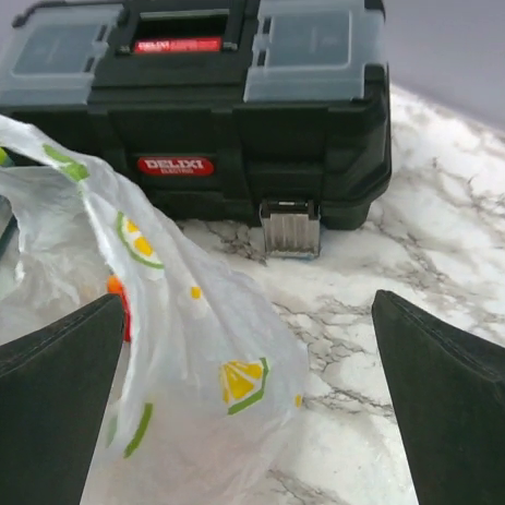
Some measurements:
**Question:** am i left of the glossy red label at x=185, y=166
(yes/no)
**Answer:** no

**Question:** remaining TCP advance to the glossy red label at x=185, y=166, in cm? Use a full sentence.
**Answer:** Measured along the approach axis, the fingertips are short of the glossy red label at x=185, y=166 by 25.8 cm.

